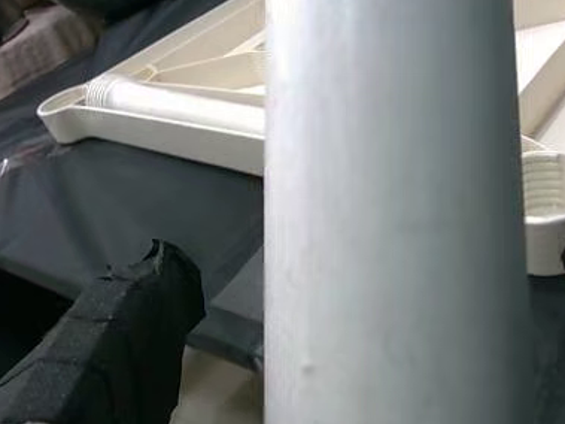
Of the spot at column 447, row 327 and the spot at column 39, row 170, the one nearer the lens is the spot at column 447, row 327.
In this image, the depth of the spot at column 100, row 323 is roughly 7.8 cm.
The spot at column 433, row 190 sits 7.1 cm from the camera.
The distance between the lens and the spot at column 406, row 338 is 6.9 cm.
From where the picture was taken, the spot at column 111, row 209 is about 47.5 cm away.
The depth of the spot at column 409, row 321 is 6.9 cm.
